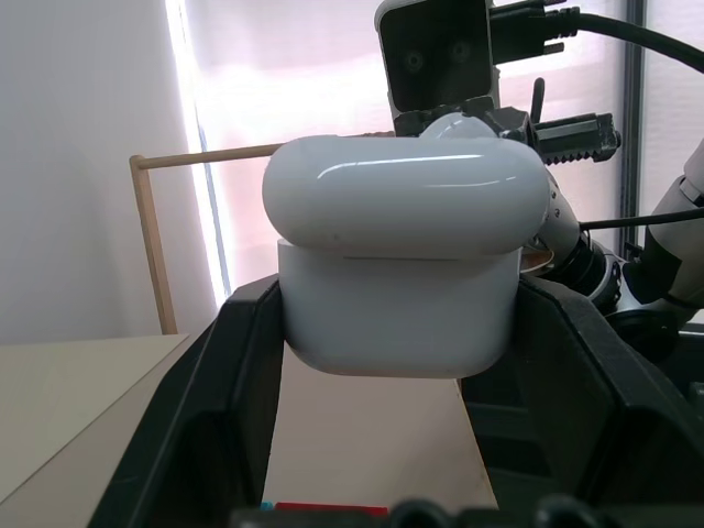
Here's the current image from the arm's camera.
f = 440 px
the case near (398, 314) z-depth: 8.8 centimeters
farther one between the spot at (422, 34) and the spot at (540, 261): the spot at (540, 261)
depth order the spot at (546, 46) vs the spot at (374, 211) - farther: the spot at (546, 46)
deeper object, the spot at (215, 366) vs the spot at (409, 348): the spot at (409, 348)
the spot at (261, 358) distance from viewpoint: 7.6 centimeters
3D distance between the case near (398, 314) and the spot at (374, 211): 2.4 centimeters
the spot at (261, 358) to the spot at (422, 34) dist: 14.5 centimeters
